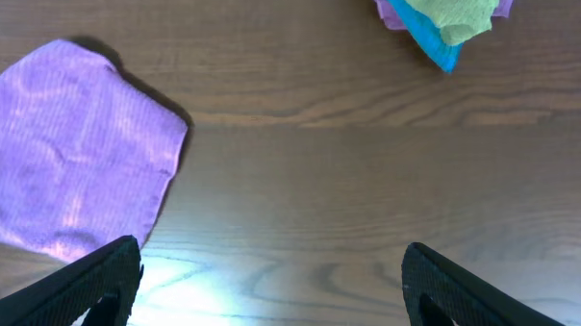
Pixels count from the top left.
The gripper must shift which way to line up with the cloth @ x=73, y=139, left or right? left
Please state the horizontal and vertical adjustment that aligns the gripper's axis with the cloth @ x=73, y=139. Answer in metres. left by 0.269 m and down by 0.089 m
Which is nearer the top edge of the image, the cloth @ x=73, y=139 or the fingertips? the cloth @ x=73, y=139
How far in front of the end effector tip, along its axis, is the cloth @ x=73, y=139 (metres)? 0.316 m
